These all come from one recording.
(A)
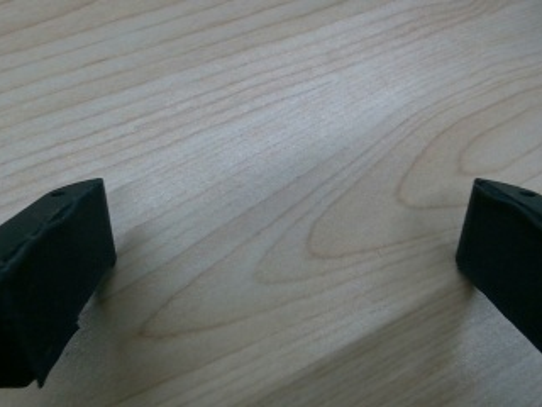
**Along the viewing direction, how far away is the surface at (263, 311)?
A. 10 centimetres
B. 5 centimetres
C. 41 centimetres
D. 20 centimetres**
A

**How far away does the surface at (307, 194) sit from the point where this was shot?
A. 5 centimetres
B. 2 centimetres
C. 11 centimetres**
C

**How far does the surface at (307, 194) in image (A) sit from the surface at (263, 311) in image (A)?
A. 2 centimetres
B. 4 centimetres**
B

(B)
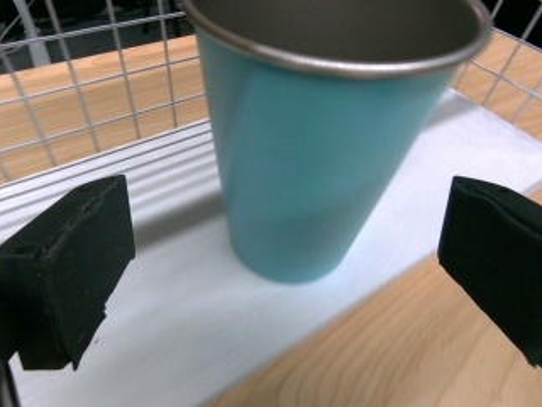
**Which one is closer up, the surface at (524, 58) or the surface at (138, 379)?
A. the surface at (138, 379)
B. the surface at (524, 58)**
A

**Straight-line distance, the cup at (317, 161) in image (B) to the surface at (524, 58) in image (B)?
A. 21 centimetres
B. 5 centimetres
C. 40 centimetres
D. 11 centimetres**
C

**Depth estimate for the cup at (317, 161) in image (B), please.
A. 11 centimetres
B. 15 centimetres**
A

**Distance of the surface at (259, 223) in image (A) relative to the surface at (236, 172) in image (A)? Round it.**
2 centimetres

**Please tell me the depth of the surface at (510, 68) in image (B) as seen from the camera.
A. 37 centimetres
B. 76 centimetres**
A

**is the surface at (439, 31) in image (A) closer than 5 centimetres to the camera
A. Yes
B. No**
B

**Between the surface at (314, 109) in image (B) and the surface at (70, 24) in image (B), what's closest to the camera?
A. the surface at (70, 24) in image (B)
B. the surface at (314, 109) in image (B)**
B

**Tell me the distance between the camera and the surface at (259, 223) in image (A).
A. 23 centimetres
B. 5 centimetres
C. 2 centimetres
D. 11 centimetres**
D

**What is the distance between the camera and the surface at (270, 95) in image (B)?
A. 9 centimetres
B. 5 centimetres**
A

